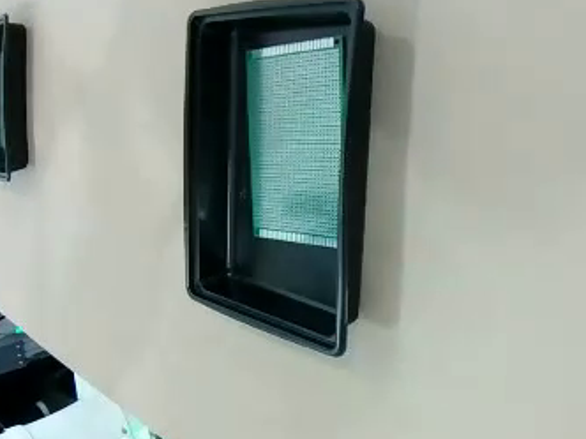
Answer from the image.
Need to know the nearer one: the spot at pixel 429,362 or the spot at pixel 119,150.
spot at pixel 429,362
The spot at pixel 235,83 to the tray @ 279,168, how far in centimeters? A rough figure will do. Number only.
7
From this vantage point, how far off is the spot at pixel 196,224 in centimeters? A rough figure will do. Number only.
41
